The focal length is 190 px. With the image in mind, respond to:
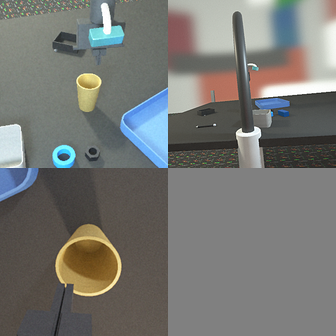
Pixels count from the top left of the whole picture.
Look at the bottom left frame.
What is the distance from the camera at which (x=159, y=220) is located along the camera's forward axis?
0.270 meters

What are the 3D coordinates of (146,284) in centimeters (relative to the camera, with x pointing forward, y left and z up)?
(30.7, -9.9, -5.1)

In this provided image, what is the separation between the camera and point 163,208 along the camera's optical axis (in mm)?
264

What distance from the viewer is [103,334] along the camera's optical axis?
0.346m

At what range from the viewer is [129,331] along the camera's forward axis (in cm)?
34.2

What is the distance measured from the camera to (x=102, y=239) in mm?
182

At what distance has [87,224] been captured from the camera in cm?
27.5

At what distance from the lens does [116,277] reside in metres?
0.196

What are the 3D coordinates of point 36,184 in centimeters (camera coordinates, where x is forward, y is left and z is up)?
(25.7, 6.5, 9.3)

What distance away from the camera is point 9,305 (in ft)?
1.083

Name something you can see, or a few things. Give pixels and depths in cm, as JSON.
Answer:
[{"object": "cup", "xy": [88, 262], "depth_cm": 26.1}]
